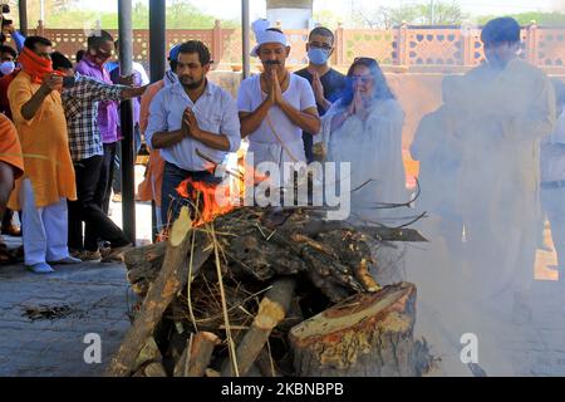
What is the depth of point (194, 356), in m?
3.037
